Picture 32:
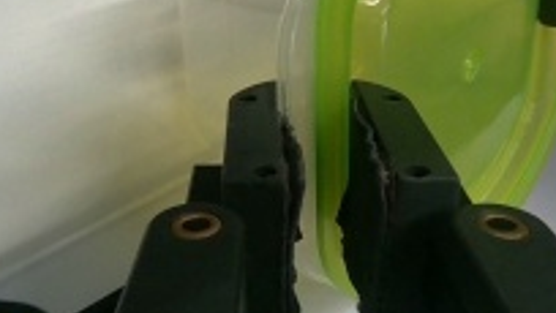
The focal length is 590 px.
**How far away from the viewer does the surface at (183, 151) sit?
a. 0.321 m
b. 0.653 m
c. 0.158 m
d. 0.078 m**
c

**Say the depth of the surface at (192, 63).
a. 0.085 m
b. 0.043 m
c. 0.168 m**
c

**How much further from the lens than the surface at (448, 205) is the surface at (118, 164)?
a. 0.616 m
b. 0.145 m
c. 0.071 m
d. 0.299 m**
c

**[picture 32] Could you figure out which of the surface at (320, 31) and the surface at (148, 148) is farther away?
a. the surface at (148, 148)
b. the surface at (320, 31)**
a

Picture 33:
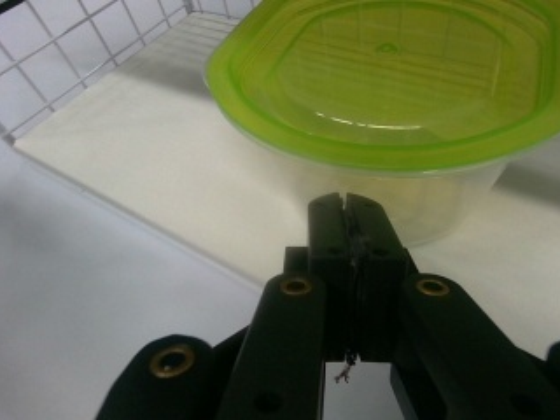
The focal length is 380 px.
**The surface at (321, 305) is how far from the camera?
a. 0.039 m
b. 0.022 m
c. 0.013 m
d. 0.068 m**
d

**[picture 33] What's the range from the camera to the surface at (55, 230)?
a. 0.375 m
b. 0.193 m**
b

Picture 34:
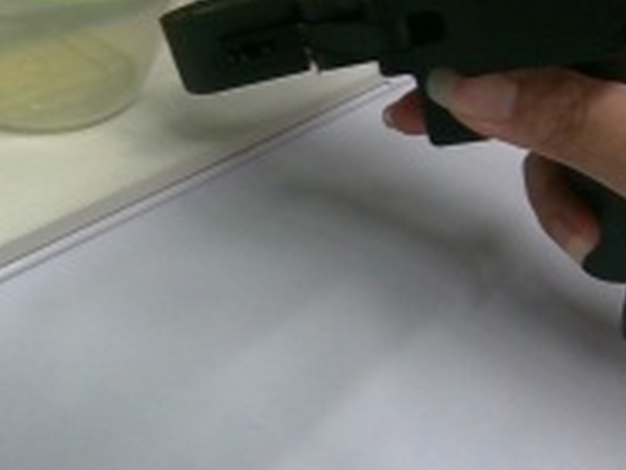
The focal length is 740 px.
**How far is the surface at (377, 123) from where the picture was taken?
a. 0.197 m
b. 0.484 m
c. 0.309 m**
c

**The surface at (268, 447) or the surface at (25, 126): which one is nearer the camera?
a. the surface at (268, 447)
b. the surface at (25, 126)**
a

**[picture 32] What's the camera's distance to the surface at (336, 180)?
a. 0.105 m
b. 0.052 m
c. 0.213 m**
a

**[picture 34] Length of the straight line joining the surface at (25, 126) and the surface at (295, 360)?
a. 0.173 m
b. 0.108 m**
b

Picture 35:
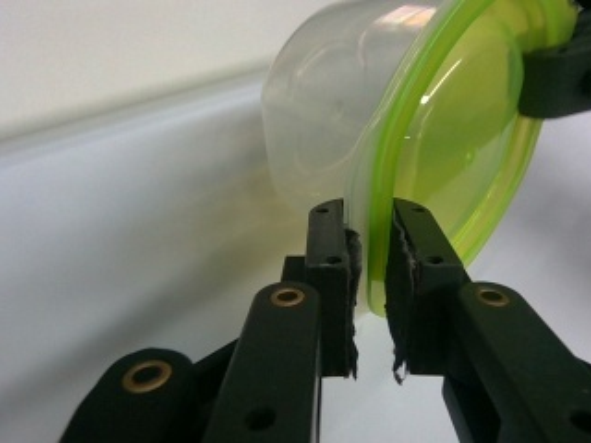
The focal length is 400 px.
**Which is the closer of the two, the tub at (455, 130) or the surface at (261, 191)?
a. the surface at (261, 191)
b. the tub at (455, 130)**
b

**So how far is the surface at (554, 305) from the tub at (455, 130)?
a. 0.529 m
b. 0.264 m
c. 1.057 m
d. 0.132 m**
d

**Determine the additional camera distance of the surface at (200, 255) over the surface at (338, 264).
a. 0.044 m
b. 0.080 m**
b

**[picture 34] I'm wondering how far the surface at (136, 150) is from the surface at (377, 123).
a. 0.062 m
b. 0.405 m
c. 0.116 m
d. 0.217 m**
c

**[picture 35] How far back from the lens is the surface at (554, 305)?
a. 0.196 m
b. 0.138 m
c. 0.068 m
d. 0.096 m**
a

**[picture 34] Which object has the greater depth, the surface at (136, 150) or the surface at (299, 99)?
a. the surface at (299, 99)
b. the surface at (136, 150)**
a

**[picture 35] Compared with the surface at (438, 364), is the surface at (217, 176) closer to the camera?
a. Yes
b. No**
b

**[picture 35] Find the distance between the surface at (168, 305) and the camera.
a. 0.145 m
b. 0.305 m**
a

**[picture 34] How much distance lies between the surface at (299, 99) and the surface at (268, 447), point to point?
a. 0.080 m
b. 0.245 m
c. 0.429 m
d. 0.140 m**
d

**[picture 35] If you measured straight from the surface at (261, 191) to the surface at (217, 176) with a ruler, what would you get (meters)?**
0.020 m

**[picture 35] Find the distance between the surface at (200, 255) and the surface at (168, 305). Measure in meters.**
0.022 m

